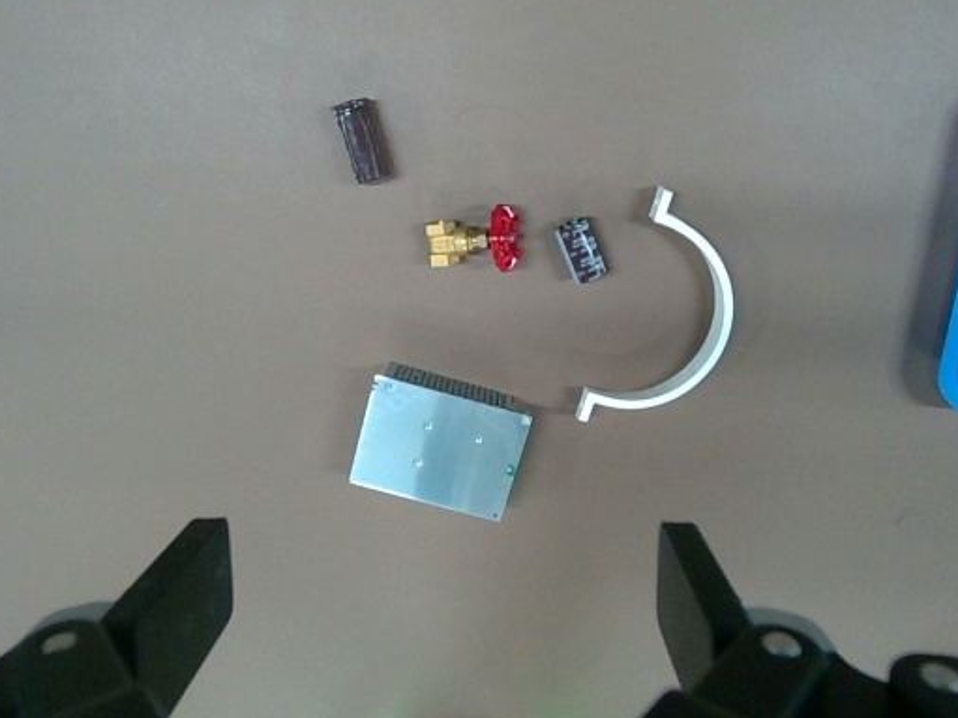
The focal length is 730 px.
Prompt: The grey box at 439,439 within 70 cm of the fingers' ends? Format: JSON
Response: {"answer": true}

